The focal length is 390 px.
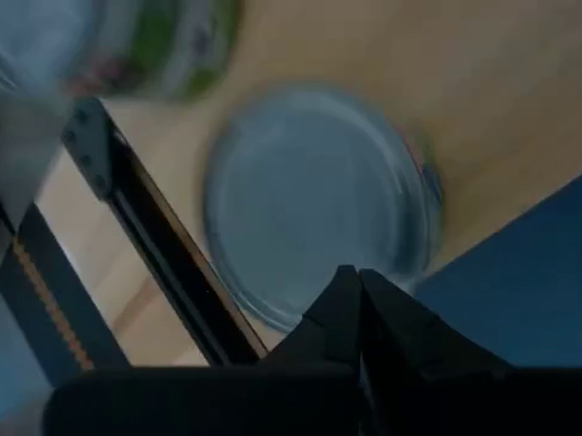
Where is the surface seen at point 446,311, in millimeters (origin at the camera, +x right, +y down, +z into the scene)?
(76, 46, 184)

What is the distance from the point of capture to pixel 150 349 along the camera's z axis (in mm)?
319

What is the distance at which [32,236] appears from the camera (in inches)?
89.69

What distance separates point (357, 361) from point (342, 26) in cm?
12.5

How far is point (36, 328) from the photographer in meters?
2.383

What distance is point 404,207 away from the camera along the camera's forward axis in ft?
0.417

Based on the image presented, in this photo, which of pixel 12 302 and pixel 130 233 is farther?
pixel 12 302

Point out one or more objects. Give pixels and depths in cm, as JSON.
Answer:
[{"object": "tin", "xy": [319, 199], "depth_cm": 14.1}]

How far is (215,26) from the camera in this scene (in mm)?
158

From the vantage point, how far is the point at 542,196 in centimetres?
11.7

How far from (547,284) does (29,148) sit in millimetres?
2380

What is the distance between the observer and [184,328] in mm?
291

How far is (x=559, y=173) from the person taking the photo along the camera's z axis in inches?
4.45

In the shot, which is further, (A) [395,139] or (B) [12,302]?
(B) [12,302]

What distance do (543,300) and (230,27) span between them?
0.177 metres

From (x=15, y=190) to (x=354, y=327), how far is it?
2.593m

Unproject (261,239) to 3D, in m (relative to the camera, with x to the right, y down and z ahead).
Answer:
(-0.011, 0.008, 0.156)

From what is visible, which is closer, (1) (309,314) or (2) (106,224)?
(1) (309,314)
